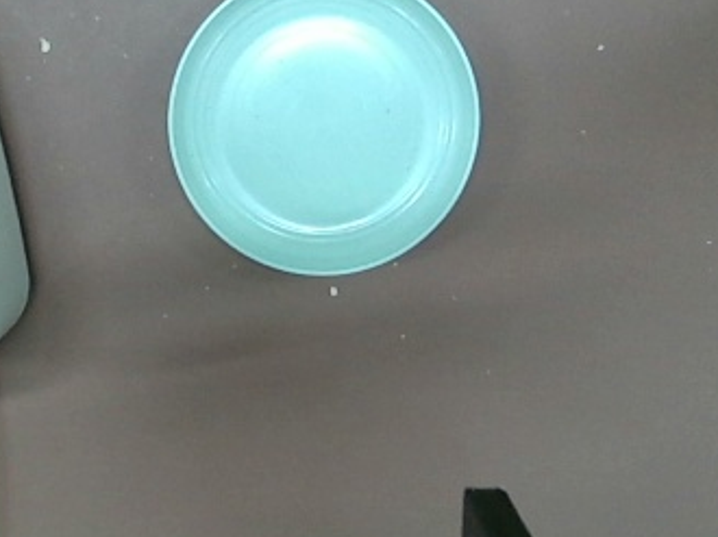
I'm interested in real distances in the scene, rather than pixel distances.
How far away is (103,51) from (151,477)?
0.301 m

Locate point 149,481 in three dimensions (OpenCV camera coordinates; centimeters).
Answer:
(-15.1, 15.1, 60.5)

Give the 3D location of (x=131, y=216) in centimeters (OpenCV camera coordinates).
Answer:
(-15.4, -3.5, 55.6)

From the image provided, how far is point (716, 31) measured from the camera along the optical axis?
0.564 m

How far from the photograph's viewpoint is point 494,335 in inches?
23.71

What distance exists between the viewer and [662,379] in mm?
622

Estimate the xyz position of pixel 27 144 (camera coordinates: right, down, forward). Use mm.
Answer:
(-221, -82, 537)

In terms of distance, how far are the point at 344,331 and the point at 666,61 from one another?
0.915 ft

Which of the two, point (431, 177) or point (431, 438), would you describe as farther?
point (431, 438)

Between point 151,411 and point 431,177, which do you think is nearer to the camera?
point 431,177

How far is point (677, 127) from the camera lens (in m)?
0.578

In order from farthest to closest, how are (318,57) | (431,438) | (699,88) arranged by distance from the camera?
(431,438) > (699,88) > (318,57)

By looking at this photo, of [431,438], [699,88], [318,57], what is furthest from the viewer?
[431,438]

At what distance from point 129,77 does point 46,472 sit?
11.34 inches

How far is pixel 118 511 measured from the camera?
60.9 centimetres

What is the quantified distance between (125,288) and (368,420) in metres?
0.194

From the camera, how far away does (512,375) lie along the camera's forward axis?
2.004 feet

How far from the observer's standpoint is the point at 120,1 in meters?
0.520

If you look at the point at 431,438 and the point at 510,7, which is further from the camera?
the point at 431,438

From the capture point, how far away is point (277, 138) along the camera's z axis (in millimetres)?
546

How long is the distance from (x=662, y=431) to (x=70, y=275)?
1.407 feet

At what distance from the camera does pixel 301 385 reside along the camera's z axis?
0.598m

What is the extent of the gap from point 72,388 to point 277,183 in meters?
0.204
